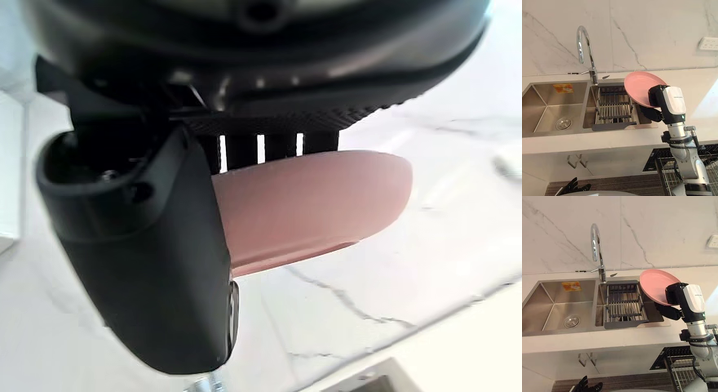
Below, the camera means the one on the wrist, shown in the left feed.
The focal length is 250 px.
### How far away does the plate near x=319, y=204 sit from the point where this was shot in millimeters?
around 80 mm

### Of the two, the spot at pixel x=491, y=270 and the spot at pixel x=247, y=340, which is closest to the camera?
the spot at pixel x=491, y=270

### How much distance separates the camera from the spot at pixel x=94, y=375 in millimeters?
around 618 mm

### From the camera's point of view, is the spot at pixel x=482, y=198 more than 730 mm away? (Y/N)
N

### At what distance from the camera does the spot at pixel x=184, y=332 appear in millimeters?
around 62 mm

### When you look at this photo, can you tell me which of the two, the spot at pixel x=363, y=361 or the spot at pixel x=452, y=101, is positioned farther away from the camera that took it?
the spot at pixel x=452, y=101

